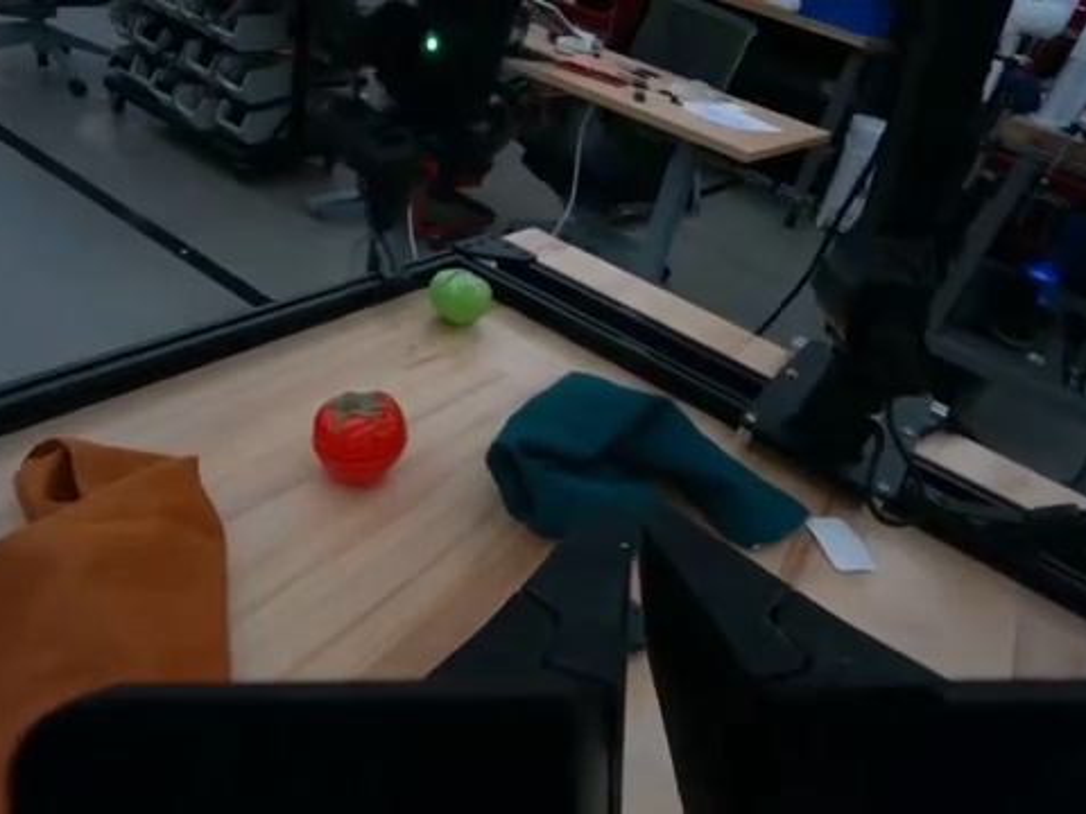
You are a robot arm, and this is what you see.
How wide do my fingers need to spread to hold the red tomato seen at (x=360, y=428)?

It measures about 5.2 centimetres.

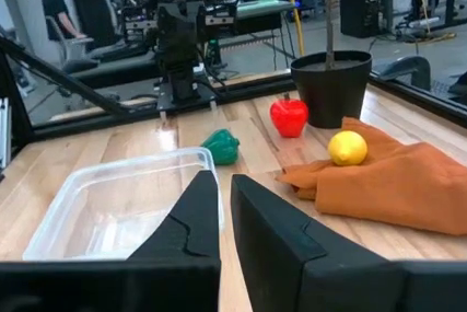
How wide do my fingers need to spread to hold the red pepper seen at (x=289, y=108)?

It measures about 5.7 centimetres.

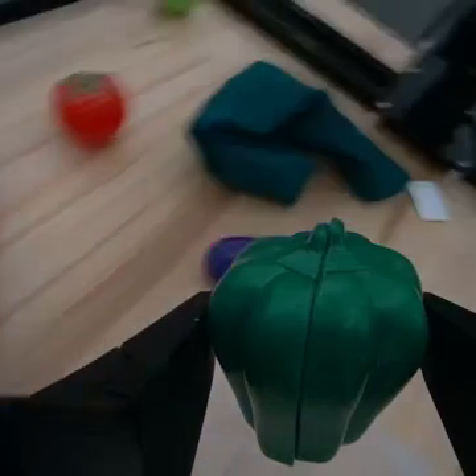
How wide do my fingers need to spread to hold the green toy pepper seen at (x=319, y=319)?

It measures about 4.5 centimetres.

